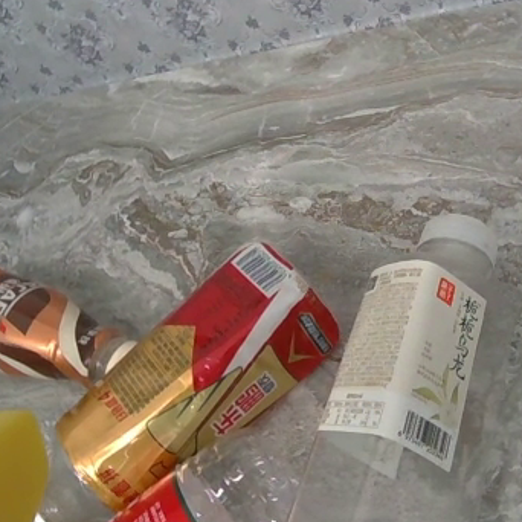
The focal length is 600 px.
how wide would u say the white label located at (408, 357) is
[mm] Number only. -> 54
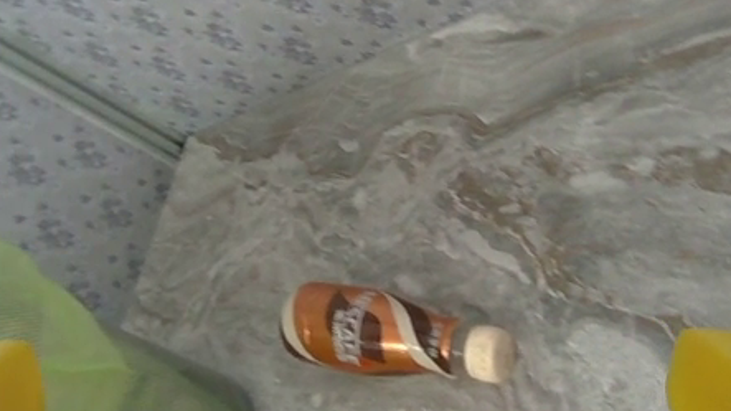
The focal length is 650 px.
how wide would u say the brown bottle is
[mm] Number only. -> 47
